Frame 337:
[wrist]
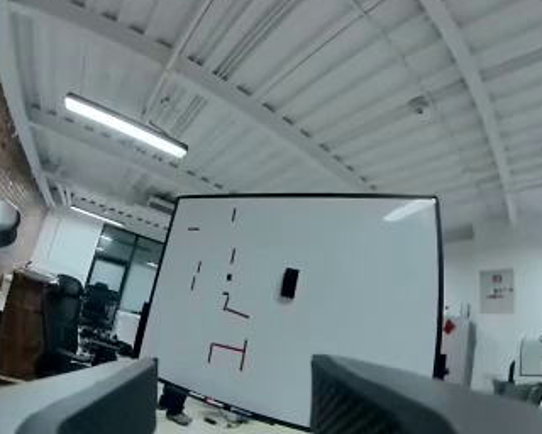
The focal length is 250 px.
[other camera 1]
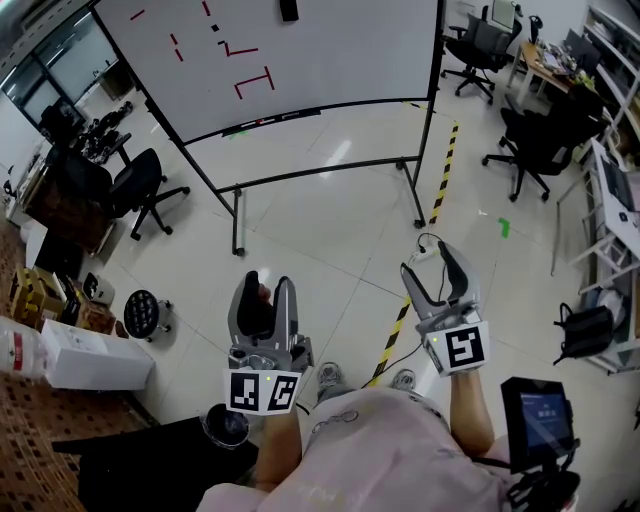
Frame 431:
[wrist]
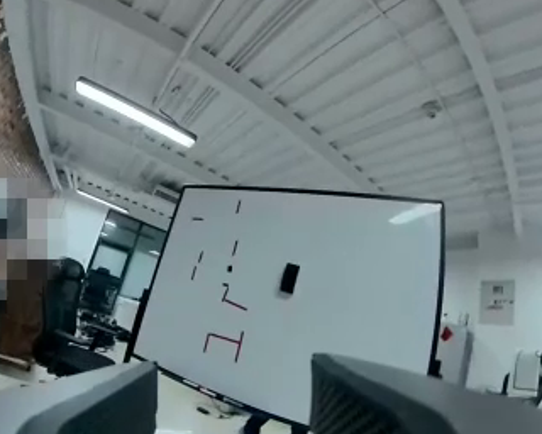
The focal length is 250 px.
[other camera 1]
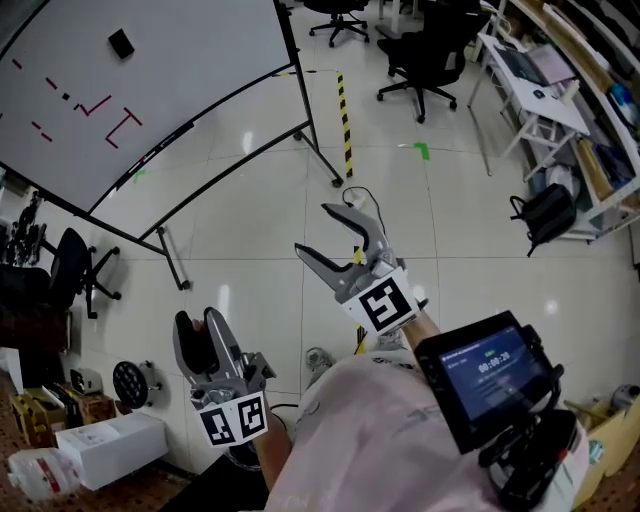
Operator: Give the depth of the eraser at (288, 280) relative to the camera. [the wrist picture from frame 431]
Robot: Around 3.1 feet
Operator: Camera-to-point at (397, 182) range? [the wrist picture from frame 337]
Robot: Around 10.3 feet
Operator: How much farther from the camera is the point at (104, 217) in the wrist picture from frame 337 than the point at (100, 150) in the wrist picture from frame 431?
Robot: 2.0 feet
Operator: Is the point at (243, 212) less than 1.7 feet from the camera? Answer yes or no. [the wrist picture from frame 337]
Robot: No
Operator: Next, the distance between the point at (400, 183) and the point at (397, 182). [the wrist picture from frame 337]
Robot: Around 0.2 feet
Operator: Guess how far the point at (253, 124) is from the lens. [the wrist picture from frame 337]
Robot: Around 7.3 feet
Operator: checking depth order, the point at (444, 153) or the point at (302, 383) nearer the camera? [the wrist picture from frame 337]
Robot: The point at (302, 383)
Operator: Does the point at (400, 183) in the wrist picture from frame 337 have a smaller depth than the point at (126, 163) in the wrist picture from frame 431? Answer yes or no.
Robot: Yes
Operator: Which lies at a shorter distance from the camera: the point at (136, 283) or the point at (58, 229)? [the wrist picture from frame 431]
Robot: The point at (58, 229)
